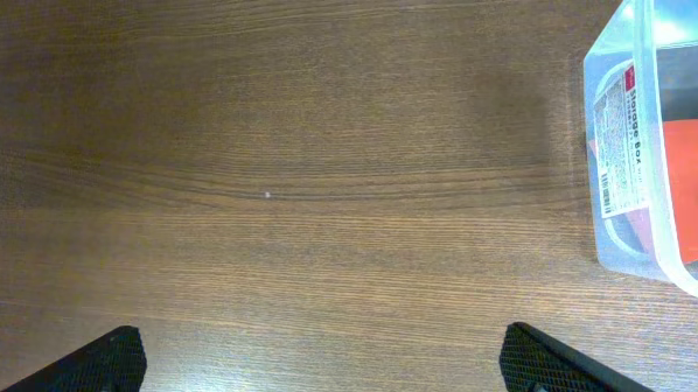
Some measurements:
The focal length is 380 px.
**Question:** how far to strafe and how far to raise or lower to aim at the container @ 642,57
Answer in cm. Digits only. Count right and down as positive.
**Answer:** (16.3, -5.8)

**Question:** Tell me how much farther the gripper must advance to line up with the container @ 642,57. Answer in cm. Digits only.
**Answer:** 13.5

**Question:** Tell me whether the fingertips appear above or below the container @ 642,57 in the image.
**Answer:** below

